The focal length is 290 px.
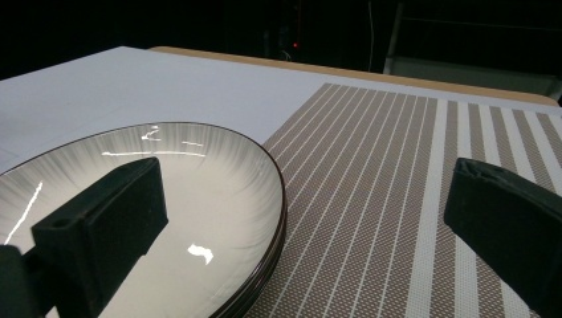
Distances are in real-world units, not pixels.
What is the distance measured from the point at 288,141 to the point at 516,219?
235mm

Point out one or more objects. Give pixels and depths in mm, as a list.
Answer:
- striped mat (370, 199): 219 mm

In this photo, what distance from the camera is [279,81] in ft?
1.416

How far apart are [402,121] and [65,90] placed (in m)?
0.471

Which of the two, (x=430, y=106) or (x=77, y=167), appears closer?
(x=77, y=167)

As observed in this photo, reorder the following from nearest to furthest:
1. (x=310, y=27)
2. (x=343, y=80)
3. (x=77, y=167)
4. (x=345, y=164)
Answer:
1. (x=77, y=167)
2. (x=345, y=164)
3. (x=343, y=80)
4. (x=310, y=27)

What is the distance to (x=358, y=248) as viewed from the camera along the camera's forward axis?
0.601ft

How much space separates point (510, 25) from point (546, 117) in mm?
1269

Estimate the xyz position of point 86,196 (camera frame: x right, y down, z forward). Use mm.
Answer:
(-44, 9, 65)

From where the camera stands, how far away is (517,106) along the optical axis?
1.116 ft

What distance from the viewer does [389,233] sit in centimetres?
19.2

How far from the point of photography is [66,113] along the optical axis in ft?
1.190

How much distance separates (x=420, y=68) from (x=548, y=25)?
486 millimetres

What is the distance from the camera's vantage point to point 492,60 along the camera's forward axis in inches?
51.79

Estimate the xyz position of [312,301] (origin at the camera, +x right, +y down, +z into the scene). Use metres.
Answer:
(0.017, 0.078, 0.156)

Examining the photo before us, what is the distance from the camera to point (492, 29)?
1.270 meters

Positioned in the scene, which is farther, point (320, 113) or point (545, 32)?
point (545, 32)

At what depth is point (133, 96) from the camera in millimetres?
403
